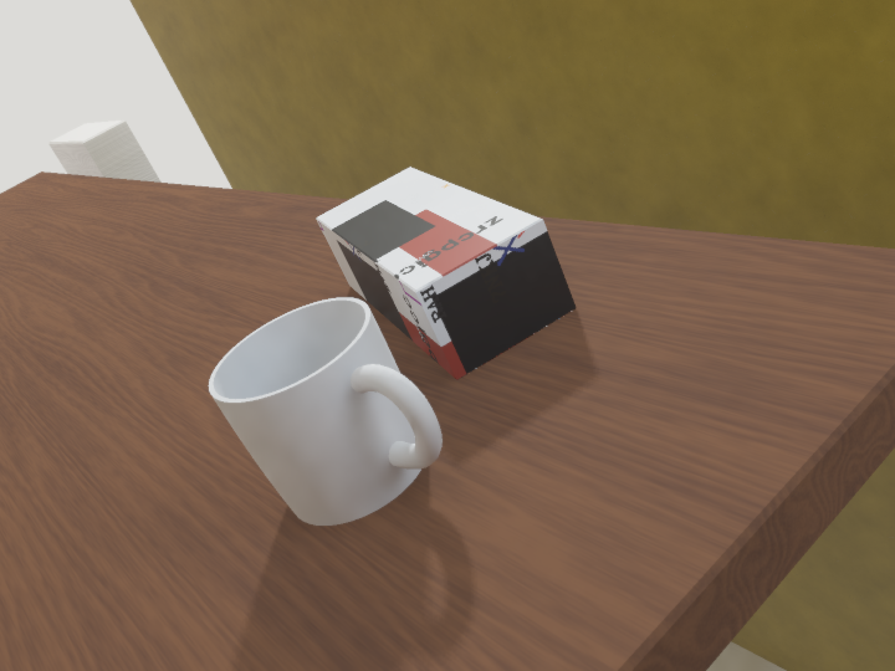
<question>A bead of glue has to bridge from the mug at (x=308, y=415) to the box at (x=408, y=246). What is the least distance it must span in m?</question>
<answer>0.030</answer>
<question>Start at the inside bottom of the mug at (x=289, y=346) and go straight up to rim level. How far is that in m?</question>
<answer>0.062</answer>
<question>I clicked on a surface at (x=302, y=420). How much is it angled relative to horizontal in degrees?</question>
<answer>89</answer>
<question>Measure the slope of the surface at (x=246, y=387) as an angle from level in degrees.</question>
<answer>89</answer>
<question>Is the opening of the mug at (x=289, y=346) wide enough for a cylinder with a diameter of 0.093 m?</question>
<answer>No.</answer>
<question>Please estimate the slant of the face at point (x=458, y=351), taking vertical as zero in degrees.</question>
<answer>0</answer>
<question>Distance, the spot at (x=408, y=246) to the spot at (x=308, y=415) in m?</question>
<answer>0.138</answer>
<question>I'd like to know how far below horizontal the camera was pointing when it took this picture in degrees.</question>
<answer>26</answer>
